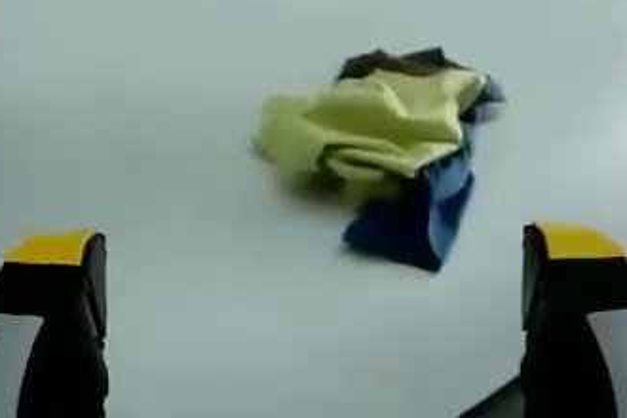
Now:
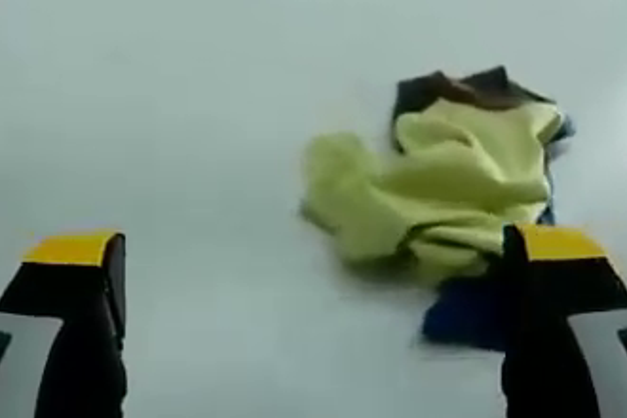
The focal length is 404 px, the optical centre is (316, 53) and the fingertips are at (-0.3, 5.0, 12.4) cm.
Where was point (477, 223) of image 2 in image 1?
[385, 150]
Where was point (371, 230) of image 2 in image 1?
[301, 155]
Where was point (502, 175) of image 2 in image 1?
[404, 112]
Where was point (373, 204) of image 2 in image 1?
[303, 136]
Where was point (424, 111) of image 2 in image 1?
[363, 77]
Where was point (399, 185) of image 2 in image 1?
[321, 117]
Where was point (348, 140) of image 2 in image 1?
[296, 99]
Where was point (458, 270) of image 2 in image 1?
[372, 189]
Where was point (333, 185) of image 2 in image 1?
[277, 127]
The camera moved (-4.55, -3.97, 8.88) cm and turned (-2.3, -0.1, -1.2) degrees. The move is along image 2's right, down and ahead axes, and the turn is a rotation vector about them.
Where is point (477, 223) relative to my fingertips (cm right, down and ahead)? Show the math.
Same point in image 1: (385, 150)
Lens distortion: too large to triangulate
Estimated depth ~ 21.8 cm
Right of the camera ~ 9.9 cm
Down from the camera ~ 10.4 cm
From the fingertips = (right, down, depth) - fingertips = (9.9, 10.4, 21.8) - (-0.3, 5.0, 12.4) = (10.2, 5.4, 9.4) cm
Would the fingertips close on that exact spot? no
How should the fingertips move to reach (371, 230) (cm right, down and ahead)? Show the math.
Same point in image 1: (301, 155)
Lens distortion: too large to triangulate
Estimated depth ~ 21.6 cm
Right of the camera ~ 3.2 cm
Down from the camera ~ 10.3 cm
From the fingertips = (right, down, depth) - fingertips = (3.2, 10.3, 21.6) - (-0.3, 5.0, 12.4) = (3.5, 5.3, 9.2) cm
Would the fingertips close on that exact spot? no
